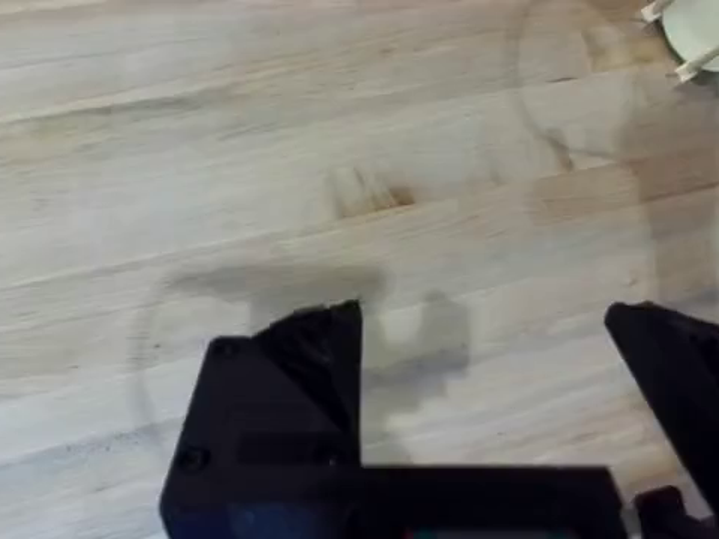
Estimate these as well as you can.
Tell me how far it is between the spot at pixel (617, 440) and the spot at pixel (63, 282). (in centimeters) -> It comes to 52.2 centimetres.
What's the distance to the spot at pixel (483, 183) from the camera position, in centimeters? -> Looks like 51.7 centimetres.
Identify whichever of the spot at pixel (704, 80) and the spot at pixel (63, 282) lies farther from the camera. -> Farther: the spot at pixel (704, 80)
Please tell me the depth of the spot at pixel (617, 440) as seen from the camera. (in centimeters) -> 51.8 centimetres from the camera.
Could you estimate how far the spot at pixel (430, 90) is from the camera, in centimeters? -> Estimated at 51.6 centimetres.
